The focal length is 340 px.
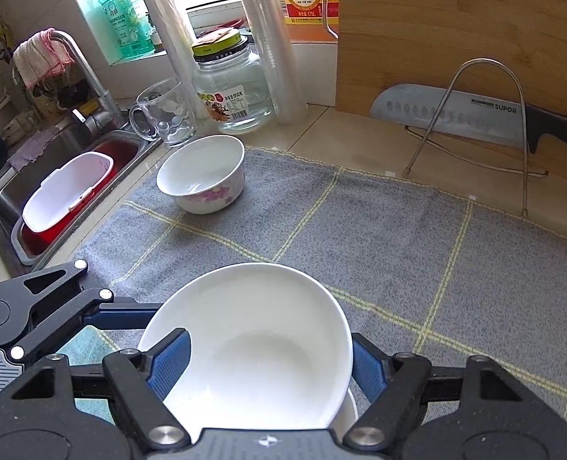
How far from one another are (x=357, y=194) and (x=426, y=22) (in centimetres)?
20.3

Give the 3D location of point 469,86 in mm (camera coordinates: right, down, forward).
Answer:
(182, -143, 276)

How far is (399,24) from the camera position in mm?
293

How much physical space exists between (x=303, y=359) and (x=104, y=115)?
68.7 cm

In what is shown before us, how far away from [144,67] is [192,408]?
74.9 centimetres

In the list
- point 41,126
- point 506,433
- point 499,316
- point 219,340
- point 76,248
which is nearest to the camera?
point 506,433

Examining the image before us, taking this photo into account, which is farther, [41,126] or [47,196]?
[41,126]

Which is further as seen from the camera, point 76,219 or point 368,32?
point 76,219

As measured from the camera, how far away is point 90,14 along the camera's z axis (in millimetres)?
609

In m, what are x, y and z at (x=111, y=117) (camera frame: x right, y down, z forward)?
(-0.365, -0.249, 0.640)

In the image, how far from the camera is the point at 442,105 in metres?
0.294

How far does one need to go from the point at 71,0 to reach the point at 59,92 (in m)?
0.327

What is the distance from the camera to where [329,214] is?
0.353m

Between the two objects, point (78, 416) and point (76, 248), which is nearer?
point (78, 416)

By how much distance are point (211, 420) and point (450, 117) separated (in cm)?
33.1

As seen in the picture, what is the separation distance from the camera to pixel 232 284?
0.169m

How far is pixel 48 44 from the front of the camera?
483mm

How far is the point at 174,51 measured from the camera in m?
0.474

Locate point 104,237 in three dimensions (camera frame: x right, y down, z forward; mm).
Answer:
(-236, 7, 409)

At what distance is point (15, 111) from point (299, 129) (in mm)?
1298

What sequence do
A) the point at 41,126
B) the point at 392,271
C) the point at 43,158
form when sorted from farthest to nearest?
1. the point at 41,126
2. the point at 43,158
3. the point at 392,271

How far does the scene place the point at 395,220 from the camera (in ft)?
1.070

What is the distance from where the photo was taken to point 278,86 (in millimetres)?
450
